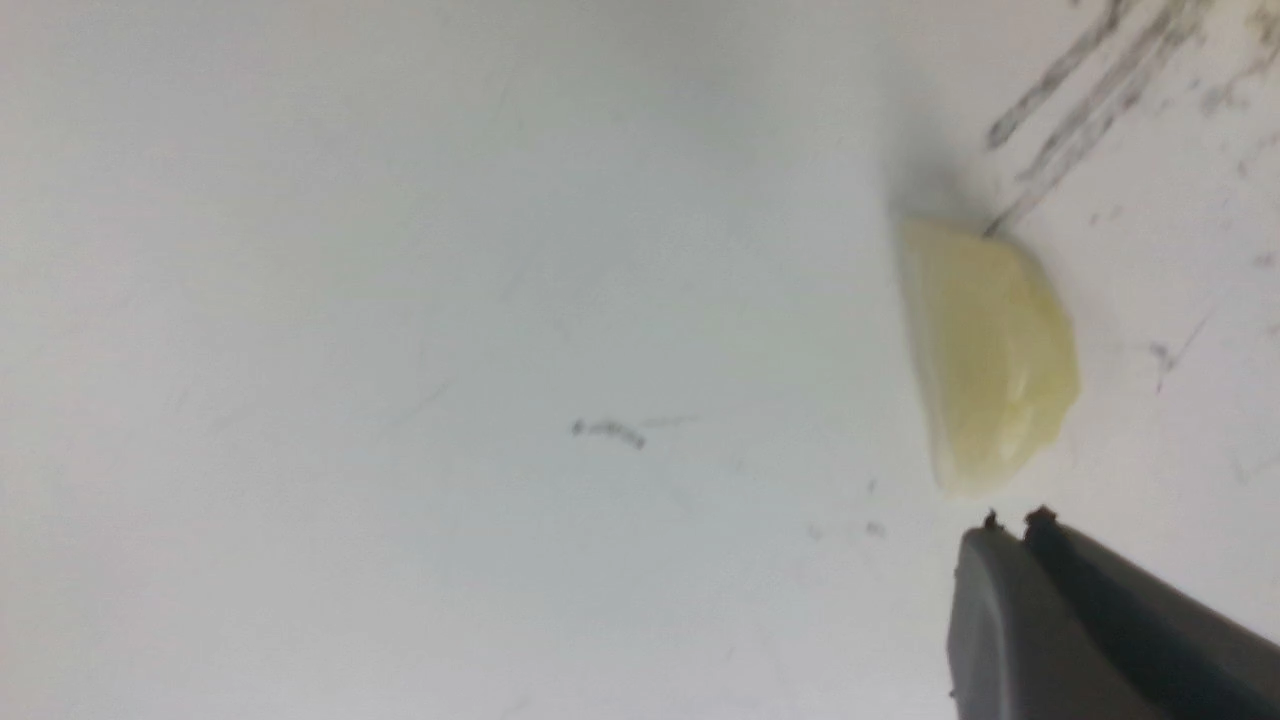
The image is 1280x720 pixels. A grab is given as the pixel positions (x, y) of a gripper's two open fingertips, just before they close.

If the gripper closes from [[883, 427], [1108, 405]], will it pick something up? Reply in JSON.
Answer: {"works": true}

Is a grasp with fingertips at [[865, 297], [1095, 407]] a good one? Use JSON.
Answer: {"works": true}

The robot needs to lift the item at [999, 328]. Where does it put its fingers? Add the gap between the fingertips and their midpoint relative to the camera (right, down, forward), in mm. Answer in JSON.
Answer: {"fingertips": [[876, 374], [1103, 339]], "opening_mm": 47, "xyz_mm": [69, -4, 191]}

